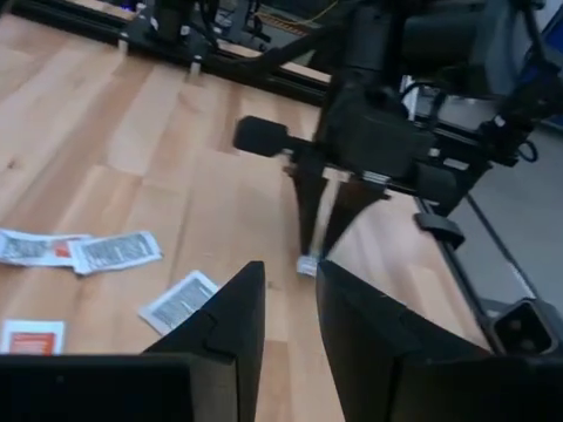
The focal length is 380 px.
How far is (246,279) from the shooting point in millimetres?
90

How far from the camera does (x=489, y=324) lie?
13.49 inches

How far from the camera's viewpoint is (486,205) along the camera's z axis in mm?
2388

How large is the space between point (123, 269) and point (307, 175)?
15.5cm

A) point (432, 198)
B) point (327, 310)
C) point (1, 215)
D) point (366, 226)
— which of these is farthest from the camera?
point (366, 226)

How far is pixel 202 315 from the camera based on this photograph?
0.070 m

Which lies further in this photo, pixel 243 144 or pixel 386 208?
pixel 386 208

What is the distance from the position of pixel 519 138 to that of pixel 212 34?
546 millimetres

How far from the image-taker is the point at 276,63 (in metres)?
0.576

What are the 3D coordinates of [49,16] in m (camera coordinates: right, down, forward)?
(-0.330, -0.277, 0.519)

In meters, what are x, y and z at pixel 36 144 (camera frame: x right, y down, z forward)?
(-0.220, -0.060, 0.327)

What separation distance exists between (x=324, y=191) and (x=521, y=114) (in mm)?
528

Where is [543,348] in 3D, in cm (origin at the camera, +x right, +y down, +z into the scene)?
(19.3, 10.2, 29.0)

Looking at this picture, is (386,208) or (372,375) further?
(386,208)

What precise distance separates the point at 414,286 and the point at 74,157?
333mm

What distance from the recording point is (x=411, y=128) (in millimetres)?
262

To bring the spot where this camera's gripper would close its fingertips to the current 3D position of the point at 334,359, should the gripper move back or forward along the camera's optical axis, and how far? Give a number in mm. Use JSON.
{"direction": "back", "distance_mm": 21}

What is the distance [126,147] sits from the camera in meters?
0.369

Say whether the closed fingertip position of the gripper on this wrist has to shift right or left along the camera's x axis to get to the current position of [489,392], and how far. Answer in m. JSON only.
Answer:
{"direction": "right", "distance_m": 0.018}

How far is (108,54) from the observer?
1.695 ft

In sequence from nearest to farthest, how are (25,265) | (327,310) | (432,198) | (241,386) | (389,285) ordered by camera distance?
(241,386), (327,310), (25,265), (432,198), (389,285)

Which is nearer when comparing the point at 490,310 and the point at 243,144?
the point at 243,144

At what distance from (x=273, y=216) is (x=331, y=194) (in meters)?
0.068

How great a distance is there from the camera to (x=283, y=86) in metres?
0.601

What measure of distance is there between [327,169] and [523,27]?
0.161m

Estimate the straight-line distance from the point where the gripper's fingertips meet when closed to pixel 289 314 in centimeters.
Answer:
18.2

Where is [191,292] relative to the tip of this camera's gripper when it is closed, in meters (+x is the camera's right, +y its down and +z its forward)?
(-0.067, 0.038, 0.156)
